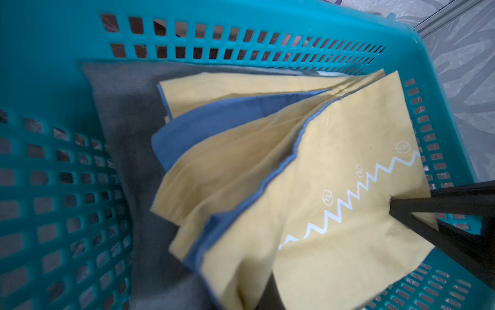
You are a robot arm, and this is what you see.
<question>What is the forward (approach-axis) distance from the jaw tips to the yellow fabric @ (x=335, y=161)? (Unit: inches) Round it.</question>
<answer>3 inches</answer>
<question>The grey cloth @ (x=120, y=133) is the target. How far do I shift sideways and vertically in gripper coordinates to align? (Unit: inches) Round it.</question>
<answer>3 inches to the left, 2 inches up</answer>
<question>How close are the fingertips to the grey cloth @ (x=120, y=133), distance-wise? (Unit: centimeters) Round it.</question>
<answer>10 centimeters</answer>
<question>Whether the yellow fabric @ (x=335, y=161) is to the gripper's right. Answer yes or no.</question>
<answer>yes</answer>
